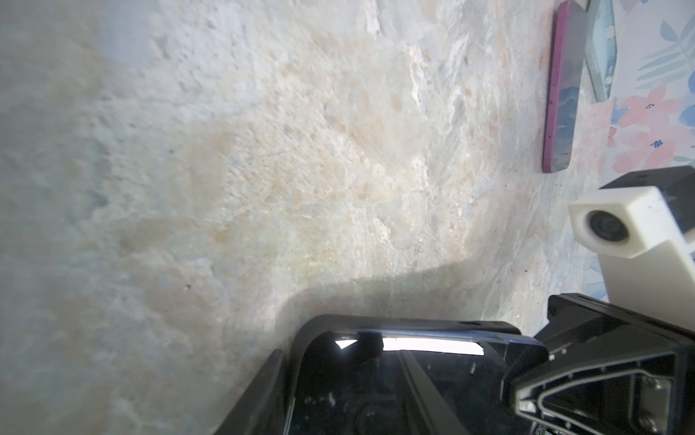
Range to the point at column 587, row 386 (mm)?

Around 137mm.

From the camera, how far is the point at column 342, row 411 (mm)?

Approximately 97mm.

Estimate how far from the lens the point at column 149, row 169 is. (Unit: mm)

Around 68mm.

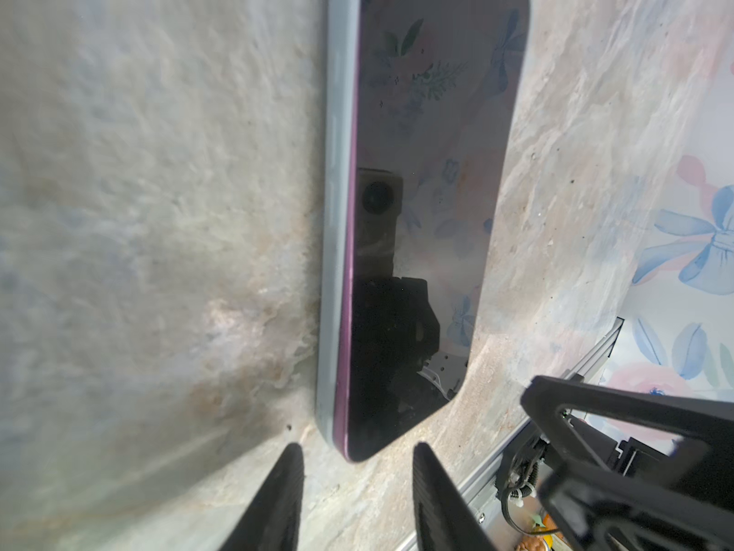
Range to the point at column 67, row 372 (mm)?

Around 60mm.

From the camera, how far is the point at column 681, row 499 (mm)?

Approximately 79mm.

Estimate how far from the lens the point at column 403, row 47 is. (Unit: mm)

Around 78mm.

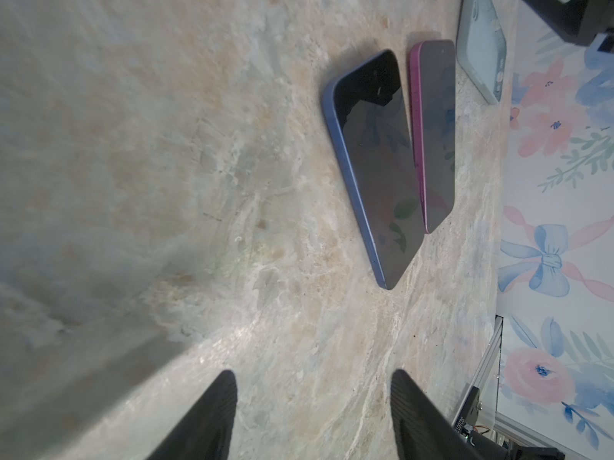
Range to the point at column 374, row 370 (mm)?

Around 212mm.

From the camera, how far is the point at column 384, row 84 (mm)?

Approximately 162mm.

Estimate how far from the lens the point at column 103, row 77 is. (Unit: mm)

Around 81mm.

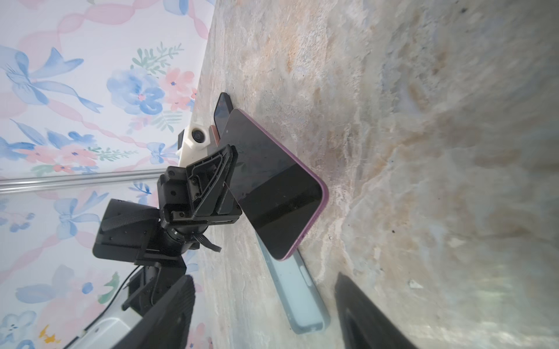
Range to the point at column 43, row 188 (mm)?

Around 680mm.

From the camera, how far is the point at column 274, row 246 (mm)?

Approximately 158mm.

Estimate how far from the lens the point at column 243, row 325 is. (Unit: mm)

Around 417mm.

